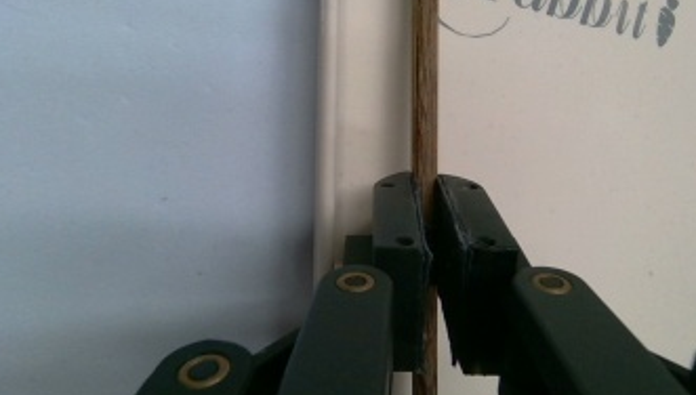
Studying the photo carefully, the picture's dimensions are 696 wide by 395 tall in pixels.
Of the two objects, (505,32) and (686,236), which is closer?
(505,32)

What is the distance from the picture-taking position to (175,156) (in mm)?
95

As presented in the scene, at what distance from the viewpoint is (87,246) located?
0.089 meters

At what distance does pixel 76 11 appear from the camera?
9.0 centimetres

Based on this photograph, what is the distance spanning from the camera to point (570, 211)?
0.421ft

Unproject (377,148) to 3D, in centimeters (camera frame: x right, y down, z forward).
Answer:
(0.7, -1.2, 10.7)

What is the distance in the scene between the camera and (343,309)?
6.6 centimetres

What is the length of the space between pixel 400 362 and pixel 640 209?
103 millimetres

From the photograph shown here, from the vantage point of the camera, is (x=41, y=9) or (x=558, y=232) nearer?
(x=41, y=9)

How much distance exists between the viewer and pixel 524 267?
0.243 ft

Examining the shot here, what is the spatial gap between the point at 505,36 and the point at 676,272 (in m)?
0.095

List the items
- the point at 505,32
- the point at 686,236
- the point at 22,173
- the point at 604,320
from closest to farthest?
the point at 604,320
the point at 22,173
the point at 505,32
the point at 686,236

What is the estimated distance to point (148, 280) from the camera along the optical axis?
9.3cm

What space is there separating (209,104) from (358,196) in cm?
3.8

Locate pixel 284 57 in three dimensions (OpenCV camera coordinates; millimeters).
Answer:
(-14, -31, 104)

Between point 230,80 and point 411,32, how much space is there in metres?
0.043

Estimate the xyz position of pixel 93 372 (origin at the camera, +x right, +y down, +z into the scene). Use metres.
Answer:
(-0.049, 0.034, 0.089)

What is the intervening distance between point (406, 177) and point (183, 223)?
4.8 cm

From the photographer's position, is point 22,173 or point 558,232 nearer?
point 22,173

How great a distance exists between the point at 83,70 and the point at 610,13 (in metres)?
0.143

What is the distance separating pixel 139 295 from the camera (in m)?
0.092

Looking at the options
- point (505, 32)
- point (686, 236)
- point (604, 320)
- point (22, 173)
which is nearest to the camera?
point (604, 320)

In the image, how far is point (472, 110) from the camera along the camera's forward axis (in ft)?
0.389
